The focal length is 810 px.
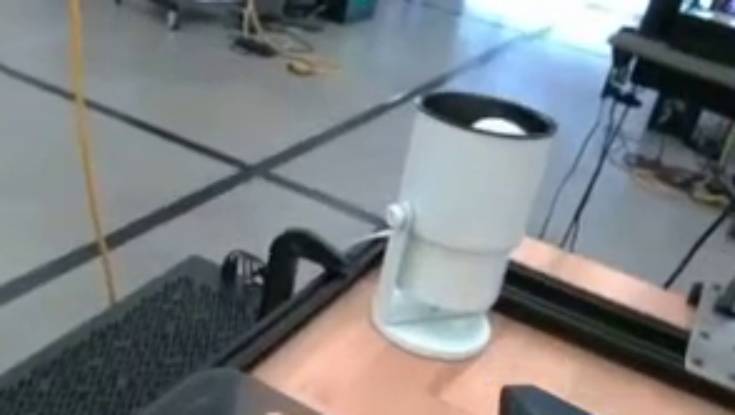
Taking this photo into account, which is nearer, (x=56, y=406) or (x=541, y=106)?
(x=56, y=406)

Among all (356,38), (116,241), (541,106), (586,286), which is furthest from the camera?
(356,38)

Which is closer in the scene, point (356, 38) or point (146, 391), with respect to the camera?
point (146, 391)

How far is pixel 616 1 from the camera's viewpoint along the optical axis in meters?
5.742

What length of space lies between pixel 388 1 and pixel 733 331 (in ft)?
17.519

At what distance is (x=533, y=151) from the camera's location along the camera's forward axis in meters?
0.595

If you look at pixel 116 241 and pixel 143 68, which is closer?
pixel 116 241

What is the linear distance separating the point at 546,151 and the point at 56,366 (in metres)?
0.652

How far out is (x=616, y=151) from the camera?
3.937 metres

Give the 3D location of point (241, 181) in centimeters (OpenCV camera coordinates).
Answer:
(-46.0, -9.1, 290.3)

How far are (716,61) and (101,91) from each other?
2.733 m

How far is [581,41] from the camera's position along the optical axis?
5678mm

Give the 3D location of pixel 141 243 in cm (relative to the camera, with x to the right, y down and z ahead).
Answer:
(-68.4, 11.0, 238.7)

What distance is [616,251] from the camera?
120.75 inches

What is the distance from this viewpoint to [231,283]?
46.51 inches

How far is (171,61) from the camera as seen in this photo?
155.26 inches

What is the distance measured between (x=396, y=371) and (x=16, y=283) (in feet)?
5.642

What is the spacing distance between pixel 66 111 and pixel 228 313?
2310mm

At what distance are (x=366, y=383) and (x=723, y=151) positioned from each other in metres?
3.647

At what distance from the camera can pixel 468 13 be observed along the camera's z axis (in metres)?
5.900

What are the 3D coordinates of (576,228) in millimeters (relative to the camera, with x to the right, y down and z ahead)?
(783, 87, 3165)

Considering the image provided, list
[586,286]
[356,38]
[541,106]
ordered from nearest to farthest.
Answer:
[586,286], [541,106], [356,38]

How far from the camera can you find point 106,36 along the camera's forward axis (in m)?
4.069
